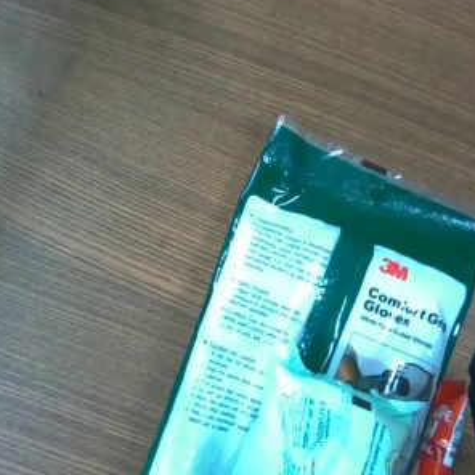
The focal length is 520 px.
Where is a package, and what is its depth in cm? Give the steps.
Pixel: (347, 273)
Edges: (210, 293), (442, 374)
Span in pixels = sqrt((442 - 210)^2 + (374 - 293)^2) = 246 px
Physical span ≈ 12.7 cm
Distance from the camera = focal length * physical span / span in pixels = 520 * 12.7 / 246 = 26.8 cm
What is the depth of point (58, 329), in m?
0.267
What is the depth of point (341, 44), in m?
0.308
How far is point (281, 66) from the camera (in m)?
0.302
